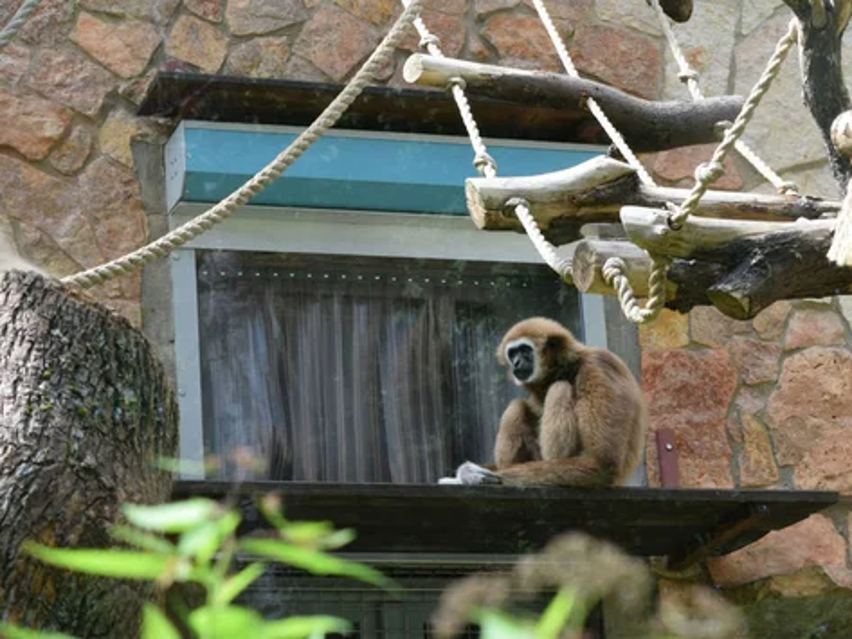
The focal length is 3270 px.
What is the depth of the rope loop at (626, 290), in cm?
934.4
